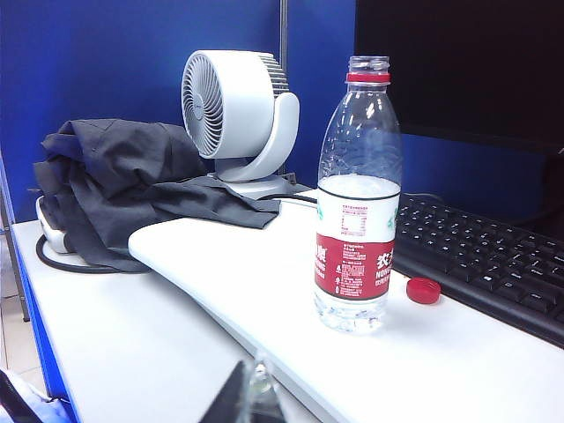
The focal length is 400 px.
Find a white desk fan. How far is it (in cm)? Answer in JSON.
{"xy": [233, 115], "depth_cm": 68.3}
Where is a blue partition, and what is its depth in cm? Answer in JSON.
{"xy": [106, 53], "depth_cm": 73.3}
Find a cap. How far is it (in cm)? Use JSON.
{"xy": [423, 291], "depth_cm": 39.6}
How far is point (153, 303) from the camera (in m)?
0.477
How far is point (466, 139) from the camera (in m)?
0.486
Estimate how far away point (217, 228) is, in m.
0.563
